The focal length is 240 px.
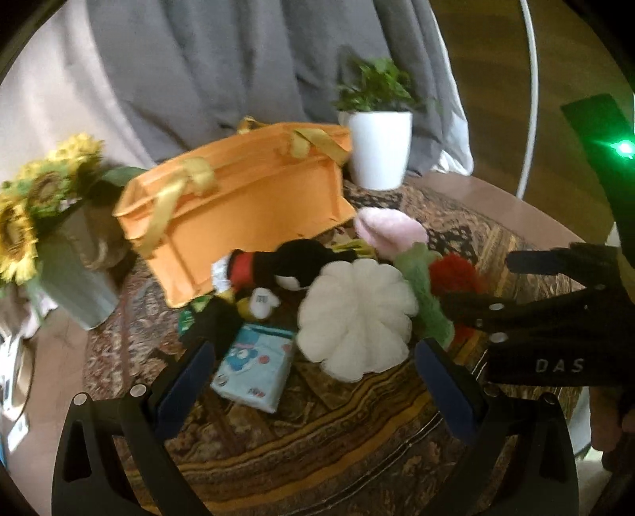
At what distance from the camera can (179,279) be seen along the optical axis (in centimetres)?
24.9

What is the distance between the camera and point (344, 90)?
0.31 metres

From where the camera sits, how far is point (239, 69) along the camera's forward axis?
31.5cm

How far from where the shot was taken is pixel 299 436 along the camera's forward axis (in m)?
0.16

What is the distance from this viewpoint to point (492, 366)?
0.249ft

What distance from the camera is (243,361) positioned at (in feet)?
0.60

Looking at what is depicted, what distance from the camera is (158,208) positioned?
18.5cm

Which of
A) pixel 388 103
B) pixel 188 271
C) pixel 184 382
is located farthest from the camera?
pixel 388 103

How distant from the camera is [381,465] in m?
0.13

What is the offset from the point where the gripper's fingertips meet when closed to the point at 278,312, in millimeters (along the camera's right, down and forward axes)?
(-39, 12, 123)

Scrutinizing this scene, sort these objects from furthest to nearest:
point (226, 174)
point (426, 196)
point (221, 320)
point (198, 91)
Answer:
point (426, 196), point (198, 91), point (226, 174), point (221, 320)

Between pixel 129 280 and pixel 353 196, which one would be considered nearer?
pixel 129 280

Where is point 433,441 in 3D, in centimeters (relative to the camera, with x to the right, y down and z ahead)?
(9.1, 13.2, 13.6)

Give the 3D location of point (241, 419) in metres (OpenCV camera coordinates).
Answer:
(-0.061, 0.125, 0.169)

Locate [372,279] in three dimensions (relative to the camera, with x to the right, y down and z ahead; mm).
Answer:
(46, 8, 192)

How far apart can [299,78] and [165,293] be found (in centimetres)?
50.1

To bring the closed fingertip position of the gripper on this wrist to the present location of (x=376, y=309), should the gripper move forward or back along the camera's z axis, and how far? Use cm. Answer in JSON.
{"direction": "forward", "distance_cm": 4.4}

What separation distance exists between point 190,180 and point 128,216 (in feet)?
0.23

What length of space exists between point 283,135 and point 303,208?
181 mm

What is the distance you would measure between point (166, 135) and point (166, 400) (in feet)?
1.61

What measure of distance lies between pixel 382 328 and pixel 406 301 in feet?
0.10

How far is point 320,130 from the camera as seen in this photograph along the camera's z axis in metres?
0.24

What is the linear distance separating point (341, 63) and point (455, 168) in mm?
367

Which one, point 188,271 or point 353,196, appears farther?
point 353,196

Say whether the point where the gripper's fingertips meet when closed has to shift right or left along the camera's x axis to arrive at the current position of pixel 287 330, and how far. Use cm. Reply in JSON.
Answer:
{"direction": "left", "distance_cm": 2.4}

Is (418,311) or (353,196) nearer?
(418,311)

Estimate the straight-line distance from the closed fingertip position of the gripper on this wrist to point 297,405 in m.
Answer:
0.09
